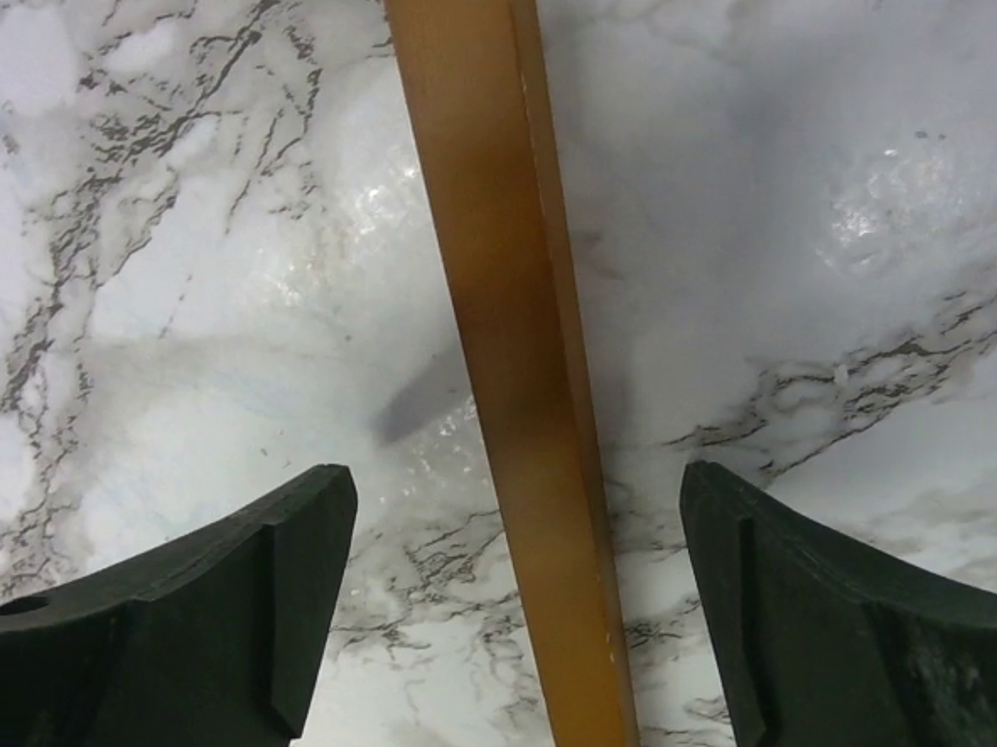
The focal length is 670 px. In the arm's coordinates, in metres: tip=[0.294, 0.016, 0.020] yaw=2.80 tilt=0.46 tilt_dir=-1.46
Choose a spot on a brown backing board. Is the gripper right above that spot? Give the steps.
Brown backing board: pixel (466, 37)
Going straight down, the gripper lands at: (517, 478)
Error right in the image ≈ -0.003 m
Error up in the image ≈ 0.088 m
Image right, in the arm's axes = (cos(yaw), sin(yaw)) = (cos(2.80), sin(2.80)) = (-0.942, 0.335)
Image up, in the arm's axes = (-sin(yaw), cos(yaw)) = (-0.335, -0.942)
Move = error right · image right + error up · image up = -0.003 · (-0.942, 0.335) + 0.088 · (-0.335, -0.942) = (-0.027, -0.084) m
Goal = tip + move = (0.294, 0.016) + (-0.027, -0.084) = (0.267, -0.068) m
Length of the move = √((-0.027)² + (-0.084)²) = 0.088 m
Lined up (within 0.02 m)? 0.088 ≥ 0.02, so no
